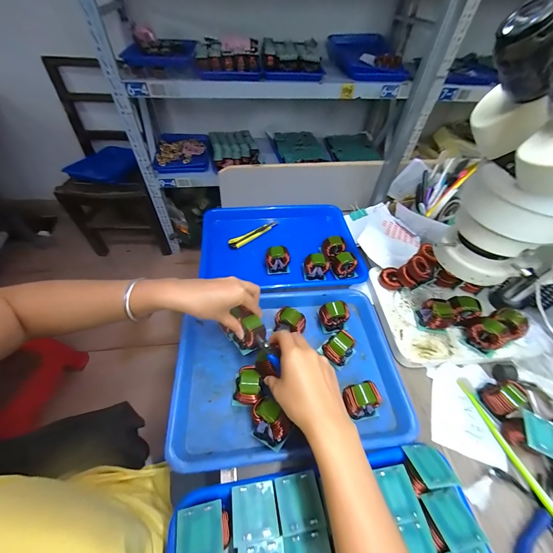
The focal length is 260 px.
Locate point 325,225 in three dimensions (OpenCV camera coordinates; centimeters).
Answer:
(12.8, -13.3, 66.2)

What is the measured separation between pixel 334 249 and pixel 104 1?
53.84 inches

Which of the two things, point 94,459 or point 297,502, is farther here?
point 94,459

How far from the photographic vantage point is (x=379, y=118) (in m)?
1.50

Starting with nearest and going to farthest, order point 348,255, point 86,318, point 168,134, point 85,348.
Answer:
point 86,318
point 348,255
point 85,348
point 168,134

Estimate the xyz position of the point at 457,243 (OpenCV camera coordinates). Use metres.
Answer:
(0.236, -0.043, 0.334)

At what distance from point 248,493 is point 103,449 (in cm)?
25.9

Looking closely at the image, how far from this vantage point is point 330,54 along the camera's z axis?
3.949ft

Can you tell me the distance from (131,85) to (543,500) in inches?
56.62

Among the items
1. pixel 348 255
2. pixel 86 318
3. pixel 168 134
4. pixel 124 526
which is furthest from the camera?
pixel 168 134

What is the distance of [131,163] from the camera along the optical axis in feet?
4.02

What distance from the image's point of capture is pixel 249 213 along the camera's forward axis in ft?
2.09

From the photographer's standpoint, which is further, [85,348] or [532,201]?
[85,348]

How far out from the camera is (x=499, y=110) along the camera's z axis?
23.3 centimetres

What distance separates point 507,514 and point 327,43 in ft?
5.21

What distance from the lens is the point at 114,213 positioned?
4.348 ft

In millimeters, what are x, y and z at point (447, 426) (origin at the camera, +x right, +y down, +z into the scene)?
(247, 217, 370)

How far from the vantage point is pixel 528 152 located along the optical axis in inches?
8.02

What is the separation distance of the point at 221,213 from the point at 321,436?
518 millimetres

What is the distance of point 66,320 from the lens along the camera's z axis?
0.31 m

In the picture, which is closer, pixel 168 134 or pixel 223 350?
pixel 223 350

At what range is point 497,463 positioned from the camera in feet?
1.12

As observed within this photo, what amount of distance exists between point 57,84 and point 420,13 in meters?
1.81
